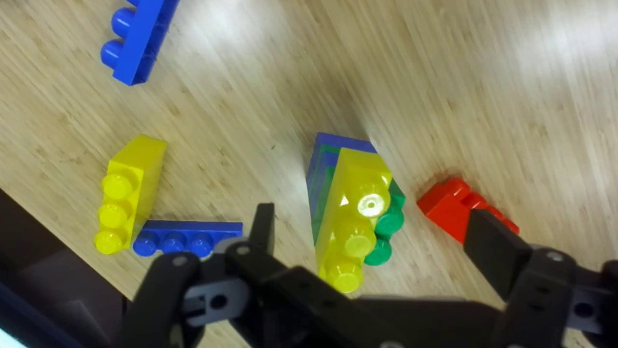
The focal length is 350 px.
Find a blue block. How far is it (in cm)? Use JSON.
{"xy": [140, 24], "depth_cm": 31.2}
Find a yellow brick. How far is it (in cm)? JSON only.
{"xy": [129, 182], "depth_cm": 31.5}
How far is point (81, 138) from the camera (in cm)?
38.7
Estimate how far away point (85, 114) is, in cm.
37.7
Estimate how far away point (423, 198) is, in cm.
44.0
